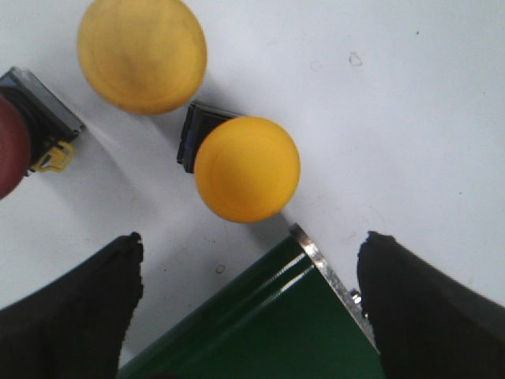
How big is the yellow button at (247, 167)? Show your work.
True span ≈ 3.8 cm
Edges: (247, 117), (247, 222)
Span in the image = 222 - 117 = 105 px
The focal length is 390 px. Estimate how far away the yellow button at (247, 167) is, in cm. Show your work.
Depth = focal length × true span / span in the image = 390 × 3.8 / 105 = 14.1 cm
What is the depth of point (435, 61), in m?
0.23
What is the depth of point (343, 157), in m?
0.23
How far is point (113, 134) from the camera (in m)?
0.19
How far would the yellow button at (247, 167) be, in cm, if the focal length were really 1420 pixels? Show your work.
Depth = focal length × true span / span in the image = 1420 × 3.8 / 105 = 51.4 cm
